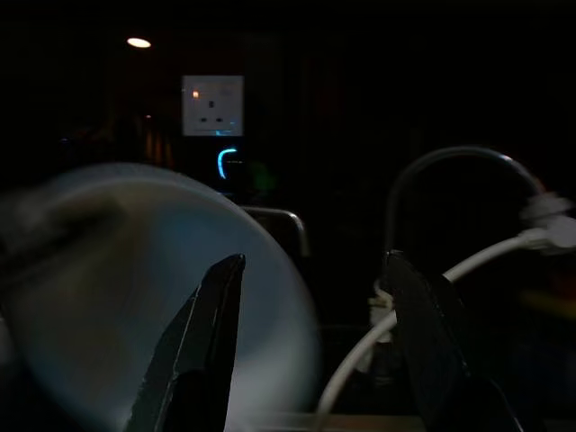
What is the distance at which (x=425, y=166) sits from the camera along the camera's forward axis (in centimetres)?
42.3

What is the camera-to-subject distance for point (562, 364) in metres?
0.438

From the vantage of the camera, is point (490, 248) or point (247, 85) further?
point (247, 85)

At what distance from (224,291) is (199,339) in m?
0.015

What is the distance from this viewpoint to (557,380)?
1.445 ft

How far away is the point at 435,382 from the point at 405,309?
2.1 cm

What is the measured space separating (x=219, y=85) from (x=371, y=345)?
377 millimetres

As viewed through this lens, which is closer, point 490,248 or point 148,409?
point 148,409

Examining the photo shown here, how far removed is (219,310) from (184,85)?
18.76 inches

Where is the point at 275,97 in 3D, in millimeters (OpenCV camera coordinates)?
(-21, -149, 497)

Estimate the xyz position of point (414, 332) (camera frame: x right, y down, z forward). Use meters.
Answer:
(0.029, 0.030, 0.085)

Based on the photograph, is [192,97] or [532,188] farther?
[192,97]

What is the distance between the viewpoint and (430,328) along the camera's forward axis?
77mm

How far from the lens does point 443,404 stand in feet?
0.225

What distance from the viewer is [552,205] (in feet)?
1.152

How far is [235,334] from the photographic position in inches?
3.55

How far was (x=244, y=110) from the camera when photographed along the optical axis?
0.497m

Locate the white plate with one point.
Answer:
[107,296]
